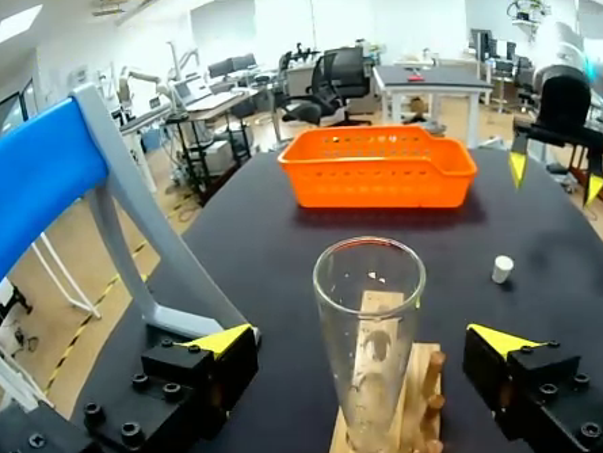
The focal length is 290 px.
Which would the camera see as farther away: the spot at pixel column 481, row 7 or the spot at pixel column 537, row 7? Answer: spot at pixel column 481, row 7
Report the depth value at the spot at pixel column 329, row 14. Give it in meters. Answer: 4.01
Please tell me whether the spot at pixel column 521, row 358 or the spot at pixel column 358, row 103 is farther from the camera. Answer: spot at pixel column 358, row 103
